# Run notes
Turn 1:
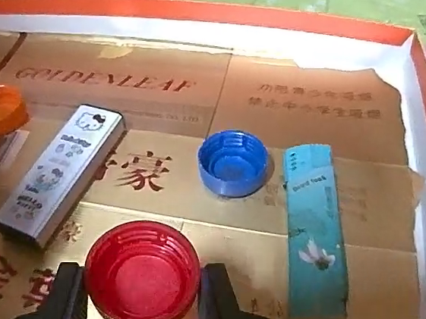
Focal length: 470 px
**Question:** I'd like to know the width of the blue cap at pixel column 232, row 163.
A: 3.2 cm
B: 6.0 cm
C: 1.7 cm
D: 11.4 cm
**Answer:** A

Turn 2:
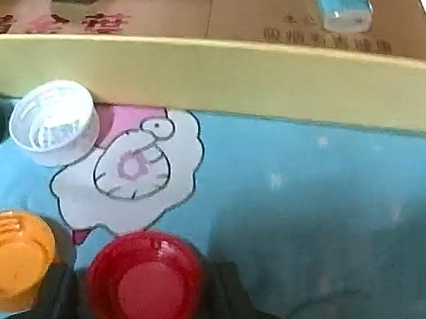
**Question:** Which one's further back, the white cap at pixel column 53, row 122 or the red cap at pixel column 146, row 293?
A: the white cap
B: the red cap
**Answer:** A

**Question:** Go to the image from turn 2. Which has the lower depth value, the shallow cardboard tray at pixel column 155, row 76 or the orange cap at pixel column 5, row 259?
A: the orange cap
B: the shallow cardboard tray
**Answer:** A

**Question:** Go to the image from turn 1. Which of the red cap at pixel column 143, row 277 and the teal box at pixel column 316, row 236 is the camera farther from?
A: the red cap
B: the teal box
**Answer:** B

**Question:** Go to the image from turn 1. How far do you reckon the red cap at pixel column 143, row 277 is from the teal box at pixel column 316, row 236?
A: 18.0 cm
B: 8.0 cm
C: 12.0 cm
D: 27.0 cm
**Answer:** B

